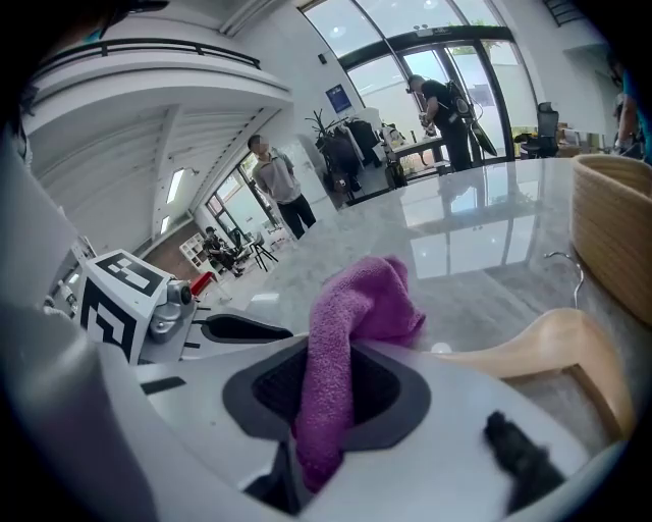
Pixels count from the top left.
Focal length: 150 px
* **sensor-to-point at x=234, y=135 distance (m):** 2.51
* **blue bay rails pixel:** No blue bay rails visible
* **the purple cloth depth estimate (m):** 0.10
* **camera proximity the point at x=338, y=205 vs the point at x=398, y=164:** point at x=398, y=164
